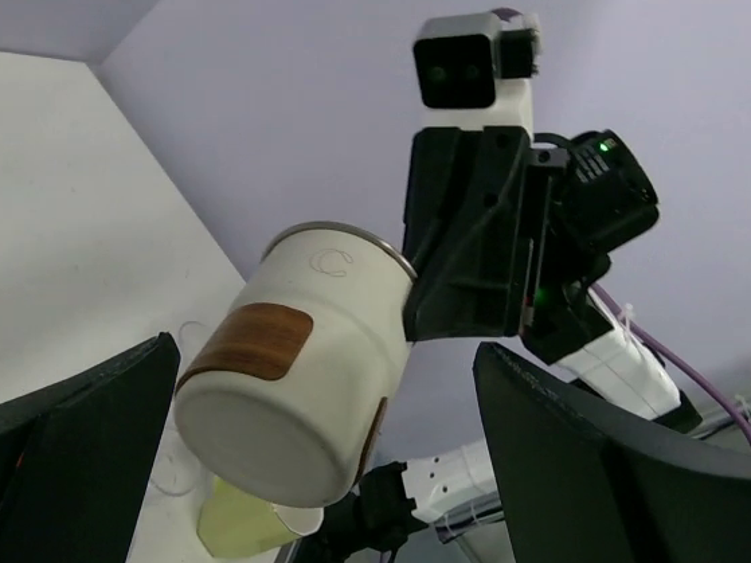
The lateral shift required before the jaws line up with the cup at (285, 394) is 11 millimetres to the left.
